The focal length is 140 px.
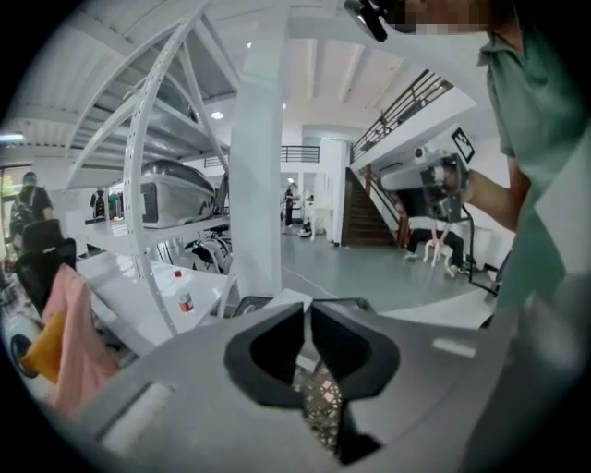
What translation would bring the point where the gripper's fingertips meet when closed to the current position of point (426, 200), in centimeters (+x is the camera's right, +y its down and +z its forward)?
(20.6, -11.5, 7.5)

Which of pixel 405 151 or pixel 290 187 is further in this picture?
pixel 290 187

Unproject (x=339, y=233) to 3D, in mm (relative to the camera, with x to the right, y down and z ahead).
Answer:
(696, -74, 2390)

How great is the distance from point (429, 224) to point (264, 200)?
10.684ft

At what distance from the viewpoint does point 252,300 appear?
1.989 ft

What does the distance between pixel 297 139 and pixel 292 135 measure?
0.228m

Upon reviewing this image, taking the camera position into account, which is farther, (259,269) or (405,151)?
(405,151)

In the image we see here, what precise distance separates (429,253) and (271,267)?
104.72 inches

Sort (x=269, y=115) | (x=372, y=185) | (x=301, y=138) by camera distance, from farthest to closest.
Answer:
1. (x=301, y=138)
2. (x=372, y=185)
3. (x=269, y=115)

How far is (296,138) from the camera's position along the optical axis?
160.14 inches

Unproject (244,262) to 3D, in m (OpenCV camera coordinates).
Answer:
(-0.284, 0.131, 0.683)

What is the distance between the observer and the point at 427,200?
0.600 feet

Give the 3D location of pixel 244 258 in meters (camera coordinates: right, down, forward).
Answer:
(-0.281, 0.106, 0.676)

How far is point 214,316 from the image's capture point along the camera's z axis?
0.583 metres

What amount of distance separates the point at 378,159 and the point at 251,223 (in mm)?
3588

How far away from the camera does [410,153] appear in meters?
2.270

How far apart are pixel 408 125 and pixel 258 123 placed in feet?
9.139

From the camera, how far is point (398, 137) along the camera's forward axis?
199.0 cm

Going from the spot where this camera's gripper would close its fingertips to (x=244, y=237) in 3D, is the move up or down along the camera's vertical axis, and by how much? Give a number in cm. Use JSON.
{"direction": "up", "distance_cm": 5.1}

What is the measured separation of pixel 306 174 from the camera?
4.244 metres

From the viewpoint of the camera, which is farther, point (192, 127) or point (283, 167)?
point (283, 167)

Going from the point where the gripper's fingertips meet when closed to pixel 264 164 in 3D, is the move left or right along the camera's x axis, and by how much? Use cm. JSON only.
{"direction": "left", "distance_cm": 16.2}

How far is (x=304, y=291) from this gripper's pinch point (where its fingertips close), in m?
1.231

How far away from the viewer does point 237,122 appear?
0.512 m

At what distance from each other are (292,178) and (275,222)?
4.128 meters

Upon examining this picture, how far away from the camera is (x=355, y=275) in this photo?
4.925 ft

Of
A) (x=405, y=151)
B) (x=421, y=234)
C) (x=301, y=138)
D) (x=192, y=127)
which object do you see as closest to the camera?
(x=192, y=127)
